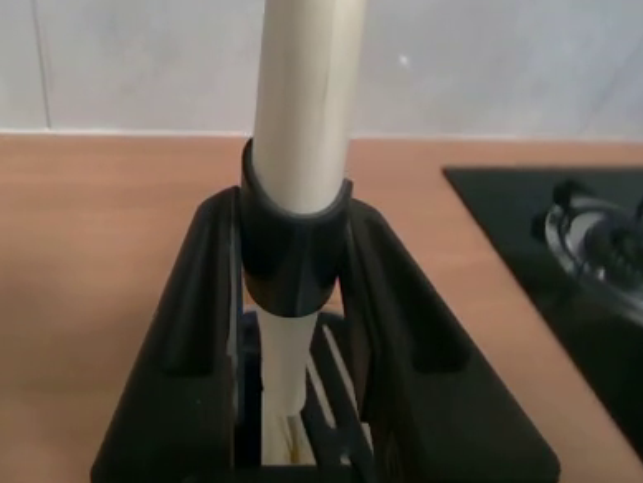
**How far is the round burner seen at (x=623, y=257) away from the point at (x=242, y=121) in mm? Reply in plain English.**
approx 467mm

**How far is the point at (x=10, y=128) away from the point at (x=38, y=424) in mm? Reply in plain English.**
approx 376mm

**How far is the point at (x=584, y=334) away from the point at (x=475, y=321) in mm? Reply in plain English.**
approx 115mm

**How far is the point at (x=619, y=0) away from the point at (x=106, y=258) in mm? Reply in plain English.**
approx 697mm

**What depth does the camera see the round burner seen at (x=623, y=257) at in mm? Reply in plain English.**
Close to 640mm.

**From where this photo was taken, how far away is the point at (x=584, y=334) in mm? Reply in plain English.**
563mm, roughly.

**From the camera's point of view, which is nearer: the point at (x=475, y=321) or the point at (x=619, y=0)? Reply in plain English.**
The point at (x=475, y=321) is closest.

